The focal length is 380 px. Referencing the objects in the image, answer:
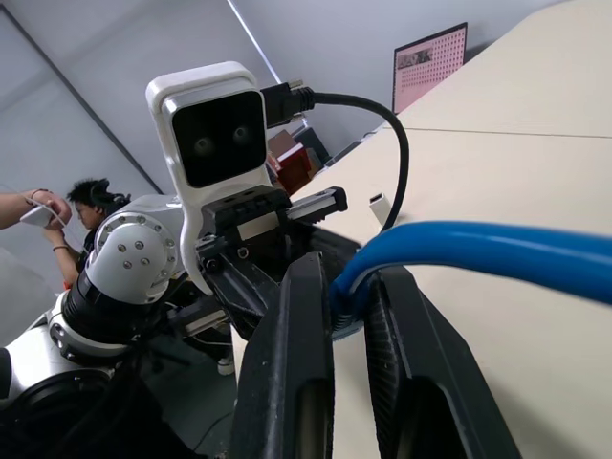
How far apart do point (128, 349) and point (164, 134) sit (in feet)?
0.636

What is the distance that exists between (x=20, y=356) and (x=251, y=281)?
0.761 feet

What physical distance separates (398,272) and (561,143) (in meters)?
0.349

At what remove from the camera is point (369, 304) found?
0.258 ft

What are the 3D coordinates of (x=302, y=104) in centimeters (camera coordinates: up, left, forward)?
(6.2, -0.1, 18.6)

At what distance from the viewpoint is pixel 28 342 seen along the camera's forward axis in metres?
0.268

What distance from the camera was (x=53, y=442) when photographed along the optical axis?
245mm

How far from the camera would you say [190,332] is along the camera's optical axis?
0.216 meters

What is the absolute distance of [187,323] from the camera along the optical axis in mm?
214

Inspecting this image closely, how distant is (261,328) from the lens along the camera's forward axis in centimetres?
7.0

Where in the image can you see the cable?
(497, 252)

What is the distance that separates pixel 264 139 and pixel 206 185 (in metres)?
0.033

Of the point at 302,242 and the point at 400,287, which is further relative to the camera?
the point at 302,242

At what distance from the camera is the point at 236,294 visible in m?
0.134

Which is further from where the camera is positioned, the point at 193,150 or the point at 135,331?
the point at 135,331

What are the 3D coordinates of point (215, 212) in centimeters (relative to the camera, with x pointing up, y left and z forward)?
(0.7, 3.6, 15.9)

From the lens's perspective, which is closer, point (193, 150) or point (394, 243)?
point (394, 243)

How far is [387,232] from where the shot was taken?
6.3 centimetres
